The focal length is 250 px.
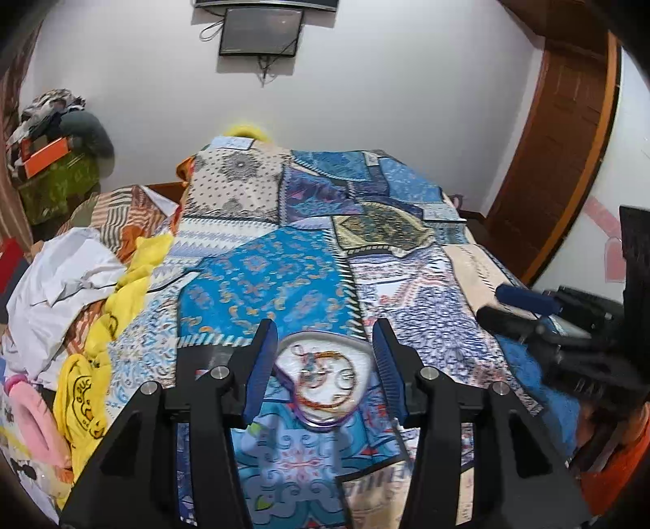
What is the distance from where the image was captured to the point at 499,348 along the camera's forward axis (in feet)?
0.81

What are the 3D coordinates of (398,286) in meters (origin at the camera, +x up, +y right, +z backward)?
(-0.033, 0.102, -0.342)

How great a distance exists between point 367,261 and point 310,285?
10.0 centimetres

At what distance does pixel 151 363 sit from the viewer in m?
0.21

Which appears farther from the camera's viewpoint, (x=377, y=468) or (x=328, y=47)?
(x=328, y=47)

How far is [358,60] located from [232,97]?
726mm

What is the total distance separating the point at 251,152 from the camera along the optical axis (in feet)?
1.91

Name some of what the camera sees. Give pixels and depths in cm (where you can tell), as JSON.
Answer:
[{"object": "dark wall-mounted screen", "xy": [260, 30]}, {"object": "red cord bracelet", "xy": [325, 390]}, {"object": "patchwork bedspread", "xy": [284, 280], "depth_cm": 32.1}, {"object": "yellow garment", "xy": [121, 301], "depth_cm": 29.7}]

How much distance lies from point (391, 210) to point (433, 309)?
331 millimetres

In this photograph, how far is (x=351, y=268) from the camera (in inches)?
13.99

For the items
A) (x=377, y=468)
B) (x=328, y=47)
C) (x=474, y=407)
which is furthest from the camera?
(x=328, y=47)

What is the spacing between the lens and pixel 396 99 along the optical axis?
125.3 cm

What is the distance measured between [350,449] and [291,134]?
146.6 cm

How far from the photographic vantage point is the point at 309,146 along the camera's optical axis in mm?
1382

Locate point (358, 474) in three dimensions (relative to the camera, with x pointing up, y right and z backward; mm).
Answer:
(-185, 28, -158)

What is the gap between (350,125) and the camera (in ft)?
4.38

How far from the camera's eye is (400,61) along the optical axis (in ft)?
3.52
